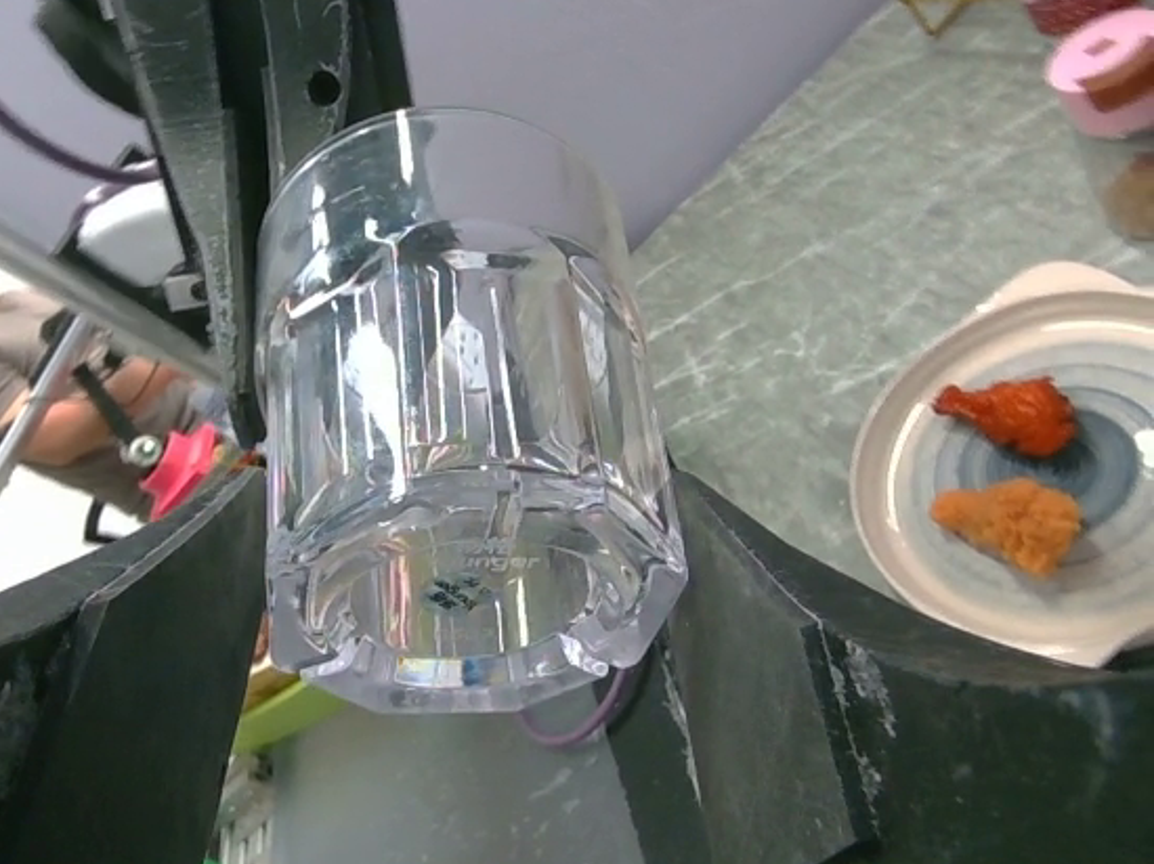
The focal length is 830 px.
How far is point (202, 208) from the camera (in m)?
0.178
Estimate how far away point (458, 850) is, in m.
0.560
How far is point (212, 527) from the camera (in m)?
0.113
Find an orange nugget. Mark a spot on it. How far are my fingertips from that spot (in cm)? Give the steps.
Where the fingertips would meet: pixel (469, 485), depth ≈ 14.9 cm
Orange nugget: pixel (1024, 523), depth ≈ 35.6 cm
Ahead = object depth - fingertip depth = 35.6 - 14.9 = 20.7 cm
Right of the fingertips ≈ 23.5 cm
Down from the fingertips ≈ 4.3 cm
Total distance = sqrt(ahead^2 + right^2 + down^2) = sqrt(20.7^2 + 23.5^2 + 4.3^2) = 31.6 cm
